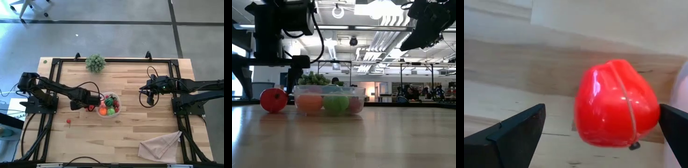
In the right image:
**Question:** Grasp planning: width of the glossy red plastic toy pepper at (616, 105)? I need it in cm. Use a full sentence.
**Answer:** From the image, the width of the glossy red plastic toy pepper at (616, 105) is estimated at 5.4cm.

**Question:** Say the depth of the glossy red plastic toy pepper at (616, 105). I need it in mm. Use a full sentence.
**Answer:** The distance from the camera to the glossy red plastic toy pepper at (616, 105) is 87mm.

